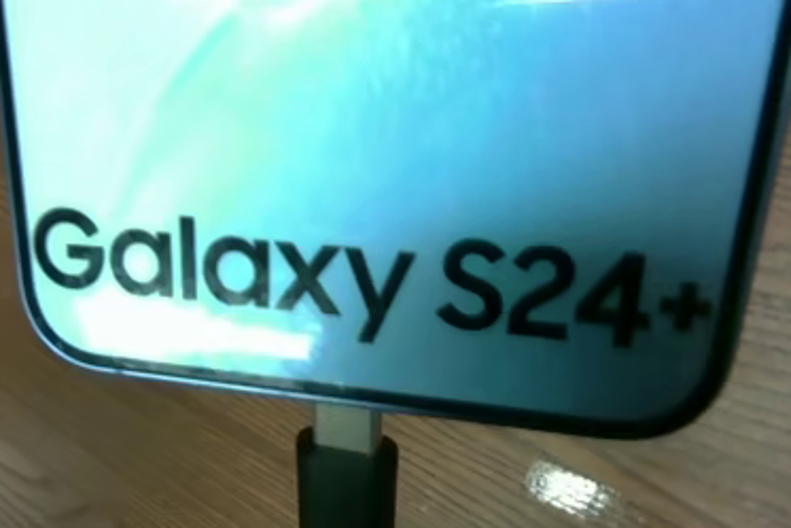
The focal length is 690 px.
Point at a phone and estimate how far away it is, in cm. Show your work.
Position in the image: (389, 187)
Edge pixels: (13, 205), (764, 205)
Size in pixels = 764 − 13 = 751 px
Actual size ≈ 7.2 cm
Distance = focal length × actual size / size in pixels = 690 × 7.2 / 751 = 6.6 cm
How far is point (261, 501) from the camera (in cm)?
37.1
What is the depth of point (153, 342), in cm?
7.3
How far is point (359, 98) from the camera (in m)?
0.062
